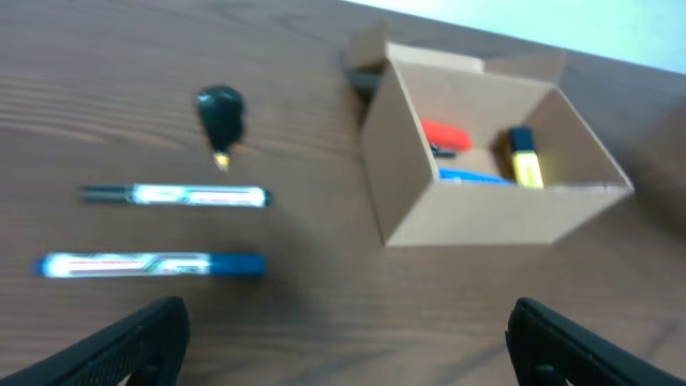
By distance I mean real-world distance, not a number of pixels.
Query: How far is the spot at [58, 212] located from the spot at [159, 25]?
Result: In the real scene, the spot at [58, 212] and the spot at [159, 25] are separated by 26.1 centimeters, point to point.
Query: How far is the spot at [615, 176] from where the picture was taken?
Result: The depth of the spot at [615, 176] is 29.5 centimeters.
Query: Is the spot at [162, 49] less than 20 centimeters out from the lens?
Result: No
Query: Please tell me the depth of the spot at [444, 109] as seen from the camera.
Result: The scene depth at the spot at [444, 109] is 36.4 centimeters.
Query: Depth reading at the spot at [58, 212]?
Result: In camera coordinates, the spot at [58, 212] has a depth of 25.0 centimeters.
Query: Depth estimate for the spot at [5, 294], please.
Result: The spot at [5, 294] lies at roughly 21.4 centimeters from the camera.
Query: The spot at [159, 25] and the spot at [303, 160]: which is further from the camera?
Result: Comparing the spot at [303, 160] and the spot at [159, 25], the more distant object is the spot at [159, 25].
